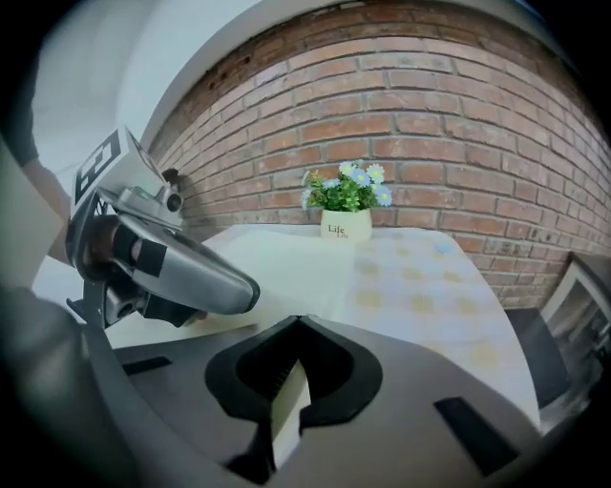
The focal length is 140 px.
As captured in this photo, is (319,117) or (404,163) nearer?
(404,163)

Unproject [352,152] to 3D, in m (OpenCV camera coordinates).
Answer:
(0.123, -0.230, 0.313)

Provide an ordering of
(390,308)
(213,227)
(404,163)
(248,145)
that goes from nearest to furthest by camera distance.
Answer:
(390,308) < (404,163) < (248,145) < (213,227)

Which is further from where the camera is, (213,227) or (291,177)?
(213,227)

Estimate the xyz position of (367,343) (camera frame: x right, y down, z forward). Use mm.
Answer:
(35, 54, 66)

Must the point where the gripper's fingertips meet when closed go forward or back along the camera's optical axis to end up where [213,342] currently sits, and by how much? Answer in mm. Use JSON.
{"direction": "back", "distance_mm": 44}

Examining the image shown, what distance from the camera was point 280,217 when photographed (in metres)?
0.492

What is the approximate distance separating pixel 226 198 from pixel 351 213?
1.727ft

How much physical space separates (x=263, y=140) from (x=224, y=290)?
477mm

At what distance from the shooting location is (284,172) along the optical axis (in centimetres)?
41.0

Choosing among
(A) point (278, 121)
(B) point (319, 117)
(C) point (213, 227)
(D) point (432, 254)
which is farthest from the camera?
(C) point (213, 227)

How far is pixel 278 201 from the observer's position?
46.6 cm

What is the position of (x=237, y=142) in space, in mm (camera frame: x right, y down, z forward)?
(-233, -363, 420)

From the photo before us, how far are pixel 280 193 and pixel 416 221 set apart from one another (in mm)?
407

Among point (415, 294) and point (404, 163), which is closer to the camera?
point (415, 294)

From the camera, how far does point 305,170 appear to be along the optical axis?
38.3cm

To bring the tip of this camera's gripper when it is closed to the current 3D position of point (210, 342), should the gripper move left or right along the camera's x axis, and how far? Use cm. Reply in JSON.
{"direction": "left", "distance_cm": 4.4}

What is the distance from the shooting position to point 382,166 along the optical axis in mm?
299

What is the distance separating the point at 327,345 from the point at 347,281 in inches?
6.13

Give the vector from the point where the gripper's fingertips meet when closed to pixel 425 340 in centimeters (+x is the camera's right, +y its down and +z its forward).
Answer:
(13.7, 5.0, 0.3)

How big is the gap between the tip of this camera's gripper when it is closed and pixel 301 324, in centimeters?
1.2

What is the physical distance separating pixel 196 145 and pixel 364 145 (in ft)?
2.327

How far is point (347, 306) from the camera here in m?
0.178

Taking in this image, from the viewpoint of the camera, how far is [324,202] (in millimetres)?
314

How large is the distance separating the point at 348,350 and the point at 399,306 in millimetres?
144

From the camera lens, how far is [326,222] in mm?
327

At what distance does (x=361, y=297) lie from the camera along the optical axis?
18.6 centimetres
